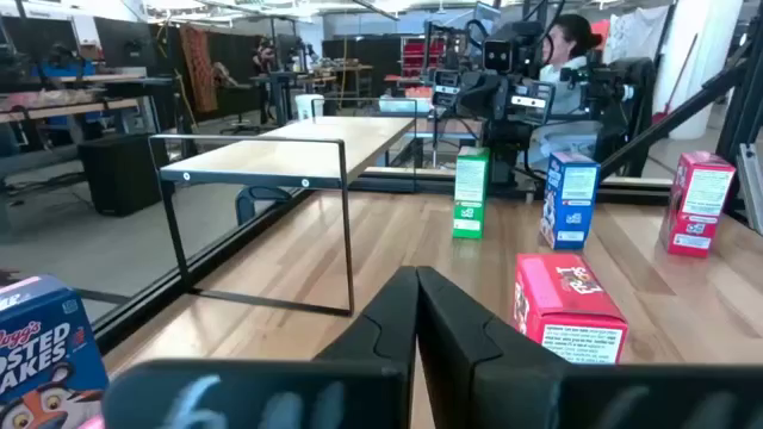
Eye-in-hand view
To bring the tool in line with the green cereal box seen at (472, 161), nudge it right.
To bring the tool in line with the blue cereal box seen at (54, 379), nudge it left.
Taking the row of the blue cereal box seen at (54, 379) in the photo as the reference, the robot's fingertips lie above it.
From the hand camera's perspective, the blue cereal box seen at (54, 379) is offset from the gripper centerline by 115 millimeters down.
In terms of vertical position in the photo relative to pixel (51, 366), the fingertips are further up.
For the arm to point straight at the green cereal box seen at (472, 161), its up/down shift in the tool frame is 52 millimeters down.
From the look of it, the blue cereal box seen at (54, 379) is 231 millimeters from the camera.
